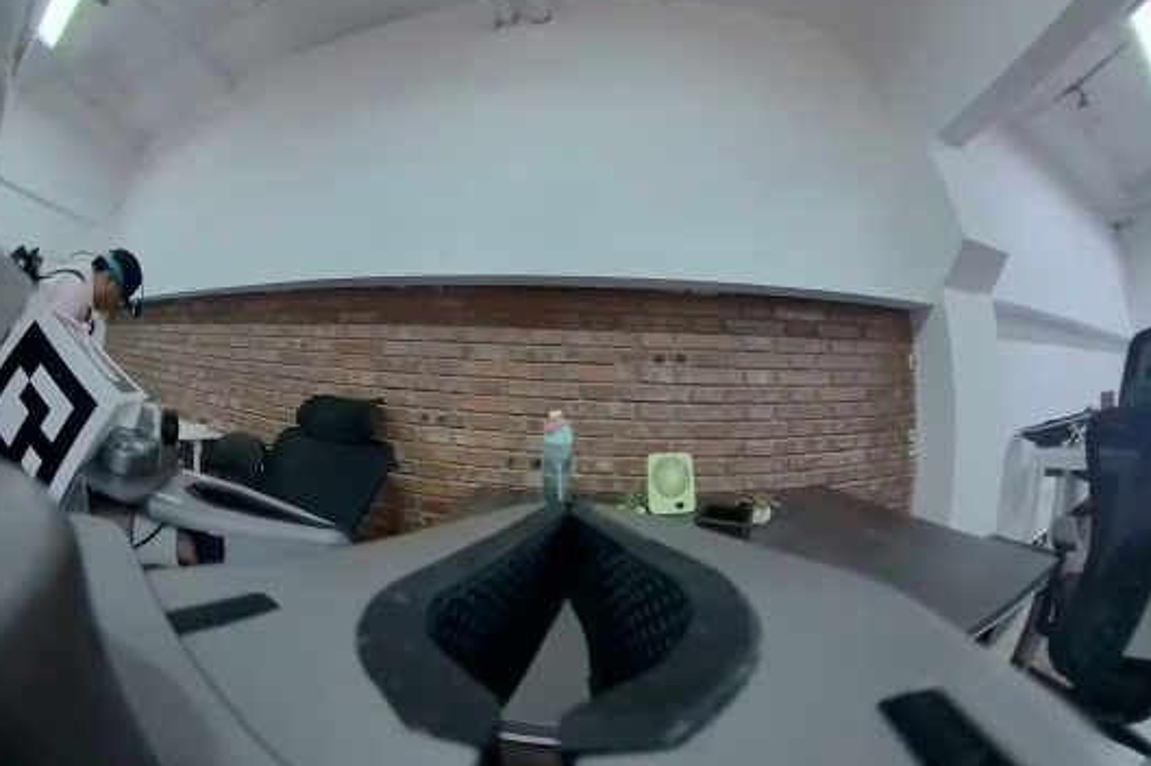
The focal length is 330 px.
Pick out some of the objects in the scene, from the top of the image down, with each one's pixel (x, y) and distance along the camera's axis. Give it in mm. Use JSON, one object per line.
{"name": "clear plastic bottle", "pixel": [558, 434], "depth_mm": 825}
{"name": "black reclining office chair", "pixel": [331, 464], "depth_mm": 856}
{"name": "green square fan", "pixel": [671, 475], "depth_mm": 859}

